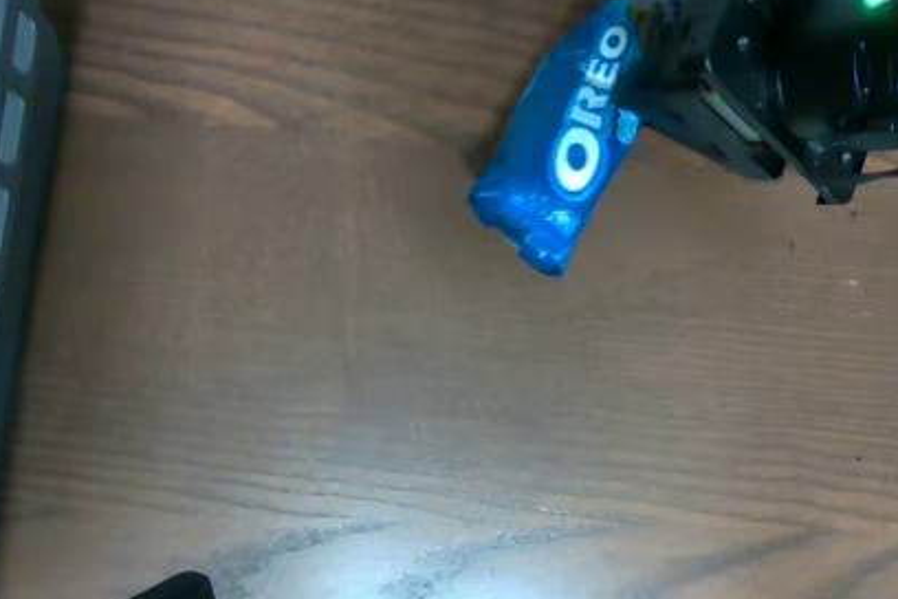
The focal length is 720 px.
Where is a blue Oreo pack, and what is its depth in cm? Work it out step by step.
Location: (566, 142)
Edge pixels: (536, 76), (637, 130)
Size in the image = sqrt((637 - 536)^2 + (130 - 76)^2) = 115 px
Actual size: about 5.3 cm
Depth = focal length * actual size / size in the image = 720 * 5.3 / 115 = 33.2 cm
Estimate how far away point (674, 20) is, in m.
0.272
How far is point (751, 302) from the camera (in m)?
0.366
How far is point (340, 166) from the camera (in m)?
0.339
